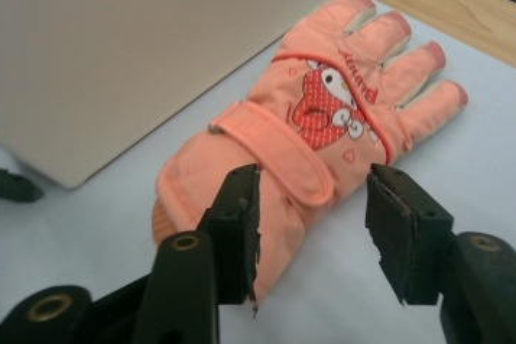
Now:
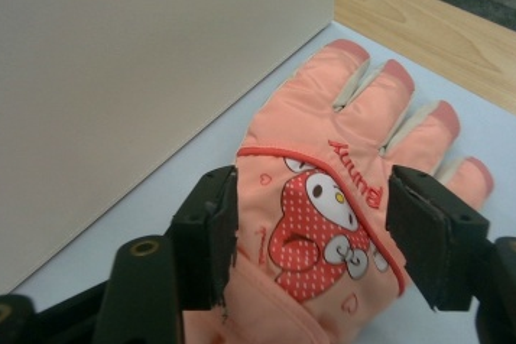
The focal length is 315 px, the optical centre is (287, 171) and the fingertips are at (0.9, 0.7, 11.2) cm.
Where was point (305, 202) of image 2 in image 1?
[320, 86]
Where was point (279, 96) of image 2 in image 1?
[304, 22]
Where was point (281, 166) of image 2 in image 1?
[303, 65]
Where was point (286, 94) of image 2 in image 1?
[309, 21]
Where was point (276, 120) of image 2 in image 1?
[301, 36]
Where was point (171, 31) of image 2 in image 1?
out of view
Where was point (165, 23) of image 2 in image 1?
out of view
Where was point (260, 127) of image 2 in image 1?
[289, 41]
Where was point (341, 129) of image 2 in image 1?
[349, 46]
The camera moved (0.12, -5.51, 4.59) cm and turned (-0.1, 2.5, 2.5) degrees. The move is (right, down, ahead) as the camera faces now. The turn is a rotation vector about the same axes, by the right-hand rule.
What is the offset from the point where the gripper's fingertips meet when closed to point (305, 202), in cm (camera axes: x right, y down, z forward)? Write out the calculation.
Match in image 1: (320, 86)
Lens distortion: small
Corrected for the turn = (320, 86) rotated by (0.1, -2.5, -2.5) degrees = (302, 85)
Parallax in y = 85 - 202 = -117 px
Pixels from centre = 85 - 171 = -86 px
Depth = (focal length · move down - pixels from centre · move ahead) / parallax = (315 · (-5.51) - (-86) · 4.59) / (-117) = (-1735.65 - (-394.74)) / (-117) = -1340.91 / (-117) = 11.5 cm
Right of the camera = (x - centre x) · depth / focal length = (305 - 287) · 11.5 / 315 = 0.7 cm
Down from the camera = (y - centre y) · depth / focal length = (202 - 171) · 11.5 / 315 = 1.1 cm
From the fingertips = (right, down, depth) - fingertips = (0.7, 1.1, 11.5) - (0.9, 0.7, 11.2) = (-0.2, 0.4, 0.3) cm
Between the fingers? yes
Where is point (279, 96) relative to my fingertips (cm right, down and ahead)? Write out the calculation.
Match in image 1: (304, 22)
Lens distortion: small
Corrected for the turn = (304, 22) rotated by (0.1, -2.5, -2.5) degrees = (284, 21)
Parallax in y = 21 - 96 = -75 px
Pixels from centre = 21 - 171 = -150 px
Depth = (focal length · move down - pixels from centre · move ahead) / parallax = (315 · (-5.51) - (-150) · 4.59) / (-75) = (-1735.65 - (-688.5)) / (-75) = -1047.15 / (-75) = 14.0 cm
Right of the camera = (x - centre x) · depth / focal length = (279 - 287) · 14.0 / 315 = -0.4 cm
Down from the camera = (y - centre y) · depth / focal length = (96 - 171) · 14.0 / 315 = -3.3 cm
From the fingertips = (right, down, depth) - fingertips = (-0.4, -3.3, 14.0) - (0.9, 0.7, 11.2) = (-1.3, -4.0, 2.8) cm
Between the fingers? no
